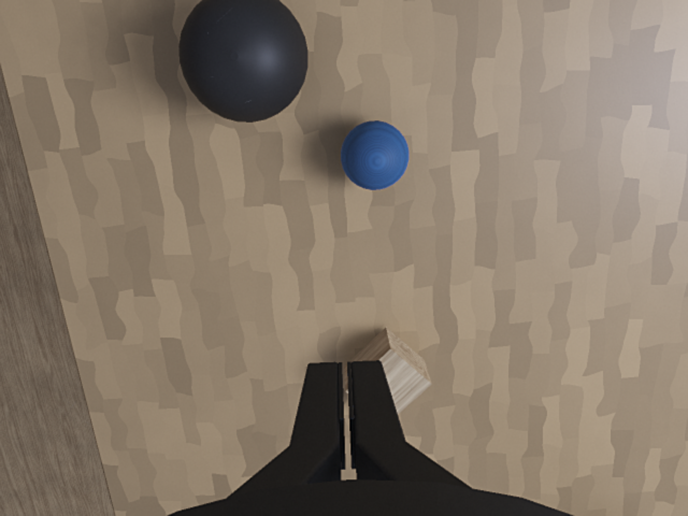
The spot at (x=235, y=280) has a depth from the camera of 370 mm.
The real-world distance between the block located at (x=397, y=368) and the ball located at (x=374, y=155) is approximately 139 mm.
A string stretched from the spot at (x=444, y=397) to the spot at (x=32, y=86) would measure 333 mm.
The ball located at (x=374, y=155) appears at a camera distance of 306 mm.
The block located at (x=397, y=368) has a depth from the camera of 359 mm.
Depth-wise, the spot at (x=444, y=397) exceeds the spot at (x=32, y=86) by 76 mm.
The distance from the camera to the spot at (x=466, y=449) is 419 mm.
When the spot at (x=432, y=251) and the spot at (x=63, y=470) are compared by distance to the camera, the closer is the spot at (x=432, y=251).
